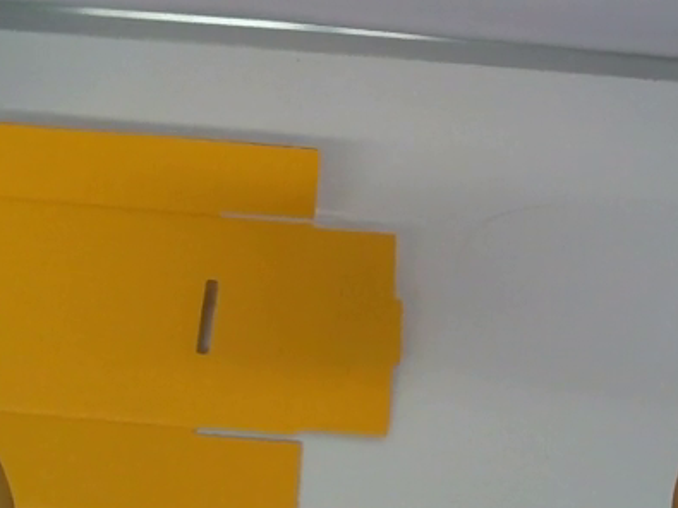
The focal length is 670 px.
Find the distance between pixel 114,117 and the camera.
38.3 centimetres

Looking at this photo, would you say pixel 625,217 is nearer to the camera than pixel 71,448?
nope

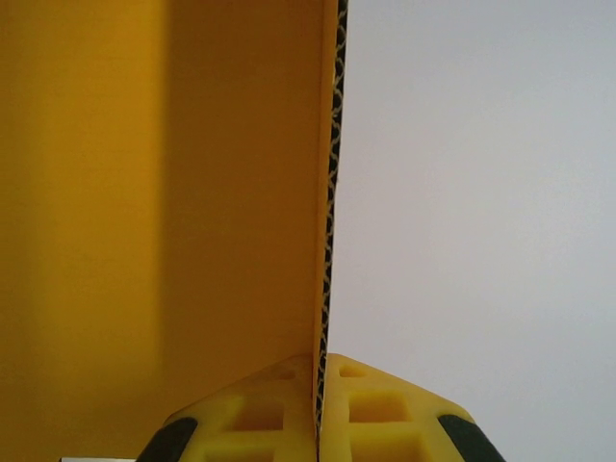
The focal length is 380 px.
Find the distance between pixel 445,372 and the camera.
28.1 centimetres

